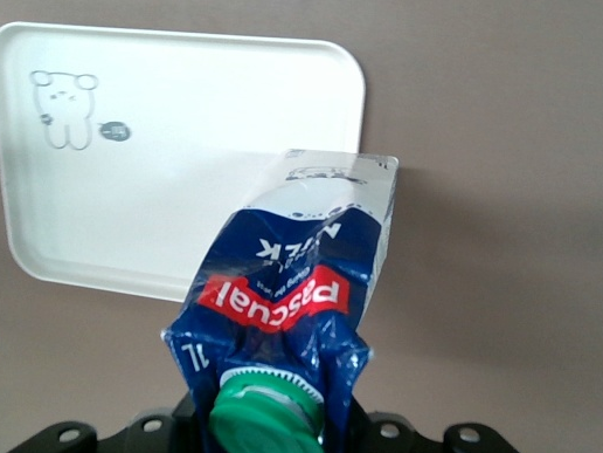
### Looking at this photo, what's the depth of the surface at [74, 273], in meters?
0.420 m

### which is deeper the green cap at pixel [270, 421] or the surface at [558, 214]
the surface at [558, 214]

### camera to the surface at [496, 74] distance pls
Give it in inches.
12.3 in

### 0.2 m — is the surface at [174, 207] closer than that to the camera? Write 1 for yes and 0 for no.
0

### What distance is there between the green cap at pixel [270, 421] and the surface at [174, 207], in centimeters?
29.6 cm

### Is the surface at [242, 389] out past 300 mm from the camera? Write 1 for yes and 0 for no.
0

